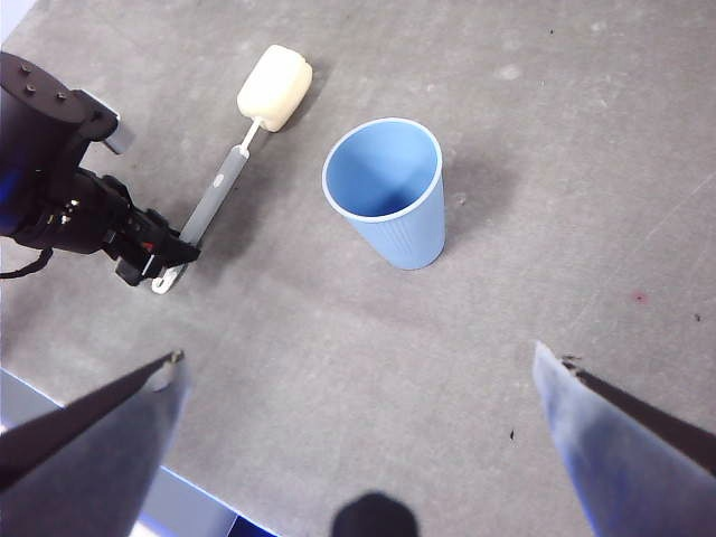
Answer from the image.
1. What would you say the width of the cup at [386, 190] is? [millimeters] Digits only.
79
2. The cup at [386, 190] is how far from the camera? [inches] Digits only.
16.2
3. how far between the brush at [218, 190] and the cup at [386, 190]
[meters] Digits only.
0.189
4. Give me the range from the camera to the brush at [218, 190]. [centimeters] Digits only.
50.4
